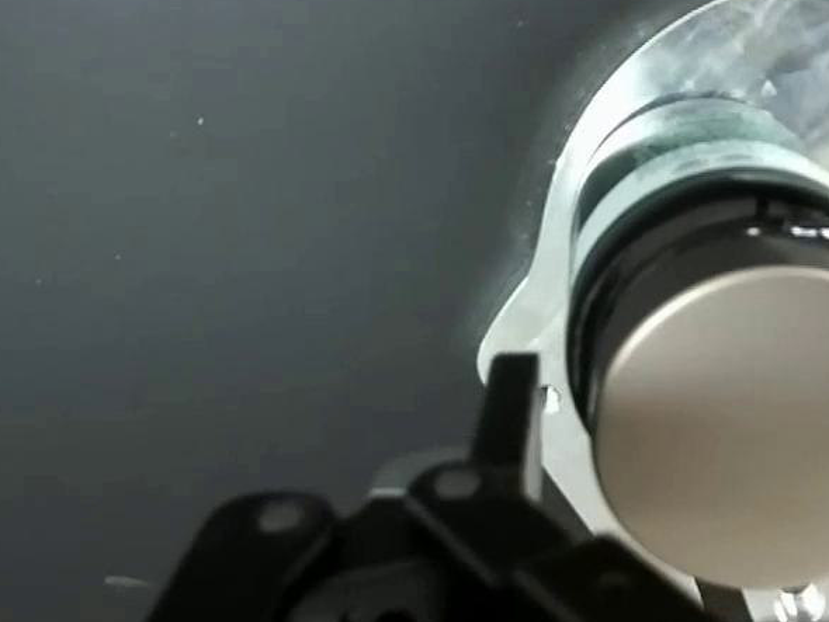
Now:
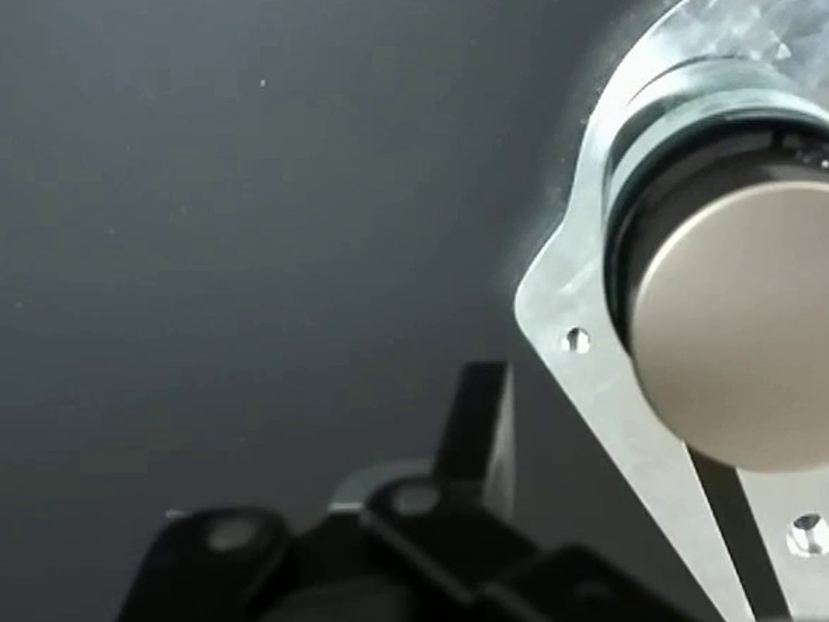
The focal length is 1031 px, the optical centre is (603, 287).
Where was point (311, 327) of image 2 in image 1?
[258, 383]
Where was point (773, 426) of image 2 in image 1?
[760, 535]
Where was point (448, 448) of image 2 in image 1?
on the gripper
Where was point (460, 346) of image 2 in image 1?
[421, 392]
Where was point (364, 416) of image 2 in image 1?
[318, 476]
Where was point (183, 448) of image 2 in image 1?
[122, 511]
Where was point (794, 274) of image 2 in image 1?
[781, 374]
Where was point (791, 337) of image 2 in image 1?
[778, 445]
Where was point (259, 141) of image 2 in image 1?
[197, 183]
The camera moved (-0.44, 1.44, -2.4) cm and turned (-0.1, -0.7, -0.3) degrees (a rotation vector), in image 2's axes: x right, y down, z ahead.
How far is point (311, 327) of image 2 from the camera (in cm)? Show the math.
Same point in image 1: (258, 383)
Lens distortion: small
Corrected for the turn = (258, 383) rotated by (0.1, 0.7, 0.3) degrees = (272, 379)
Shift in y = 379 - 327 = 52 px
Pixels from centre = 379 - 287 = 92 px
Depth = (focal length * move down - pixels from centre * move ahead) / shift = (1031 * 1.44 - 92 * (-2.4)) / 52 = (1484.64 - (-220.8)) / 52 = 1705.44 / 52 = 32.8 cm
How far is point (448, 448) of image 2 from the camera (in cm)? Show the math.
Same point in image 1: it moves with the camera, so can't triangulate
Depth ~ 12.9 cm
